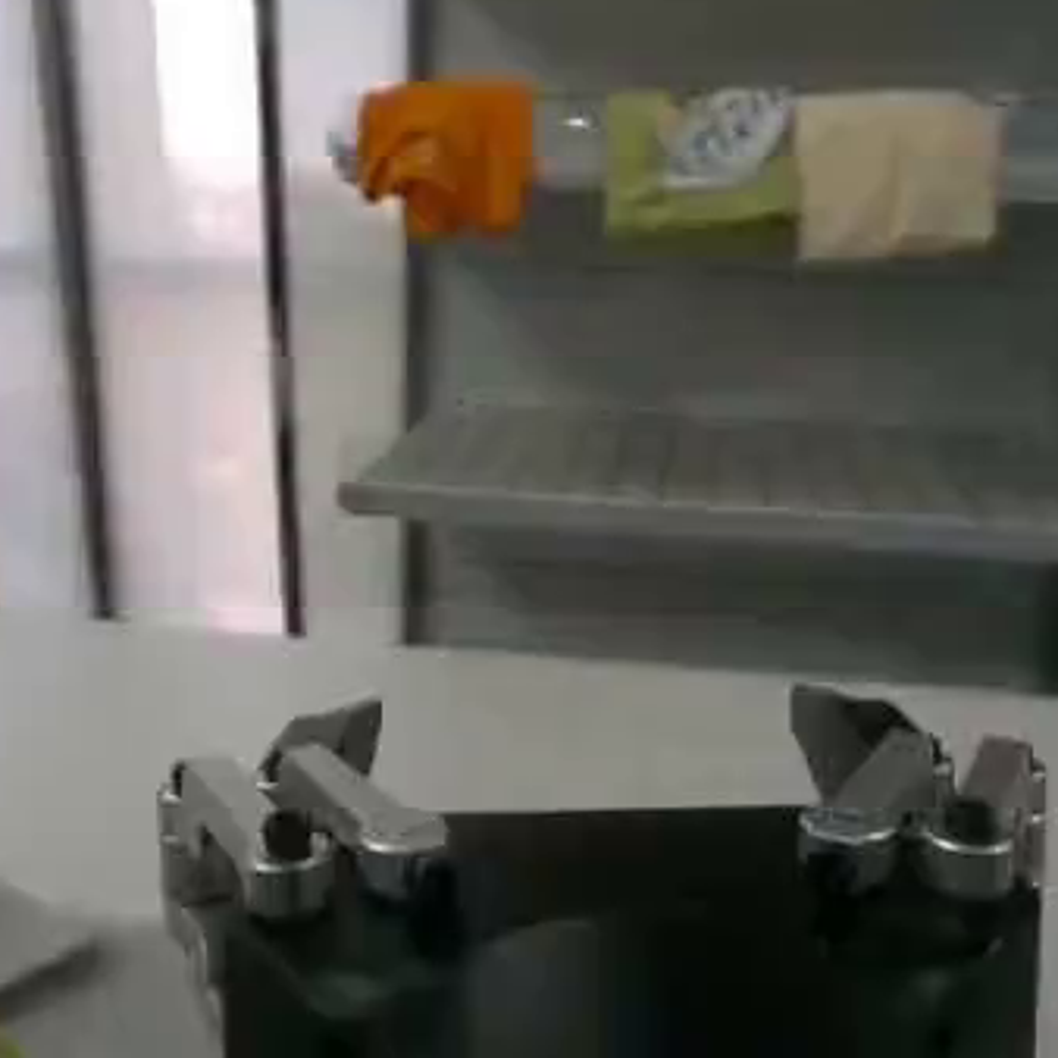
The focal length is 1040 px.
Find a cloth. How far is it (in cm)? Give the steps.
Location: (903, 151)
Edge pixels: (803, 178), (997, 172)
Apparent span = sqrt((997 - 803)**2 + (178 - 172)**2) = 194 px
Real span ~ 18.5 cm
Distance from the camera = focal length * real span / apparent span = 1040 * 18.5 / 194 = 99.2 cm
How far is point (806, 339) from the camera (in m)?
1.426
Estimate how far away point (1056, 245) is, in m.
1.345
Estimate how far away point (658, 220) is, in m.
1.035
